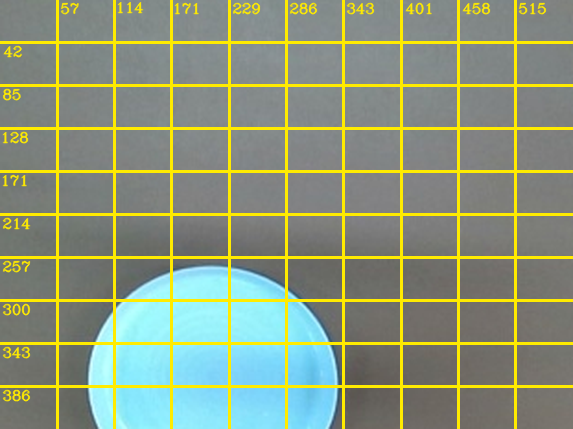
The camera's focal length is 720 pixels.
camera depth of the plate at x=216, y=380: 539 millimetres
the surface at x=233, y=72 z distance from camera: 516 millimetres
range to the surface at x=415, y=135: 522 millimetres
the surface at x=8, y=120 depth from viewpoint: 519 millimetres
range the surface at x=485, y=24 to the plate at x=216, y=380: 325 millimetres
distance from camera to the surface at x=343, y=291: 534 millimetres
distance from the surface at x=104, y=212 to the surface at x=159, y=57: 116 millimetres
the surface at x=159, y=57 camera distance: 515 millimetres
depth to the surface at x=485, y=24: 514 millimetres
